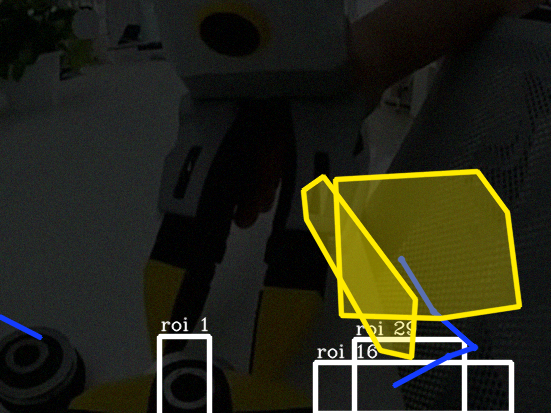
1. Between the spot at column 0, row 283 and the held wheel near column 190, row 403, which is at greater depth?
the spot at column 0, row 283
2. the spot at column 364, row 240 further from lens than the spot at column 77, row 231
yes
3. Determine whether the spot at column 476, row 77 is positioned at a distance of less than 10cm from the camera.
no
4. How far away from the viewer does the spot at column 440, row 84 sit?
24.8cm
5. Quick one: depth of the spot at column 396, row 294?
22.3cm
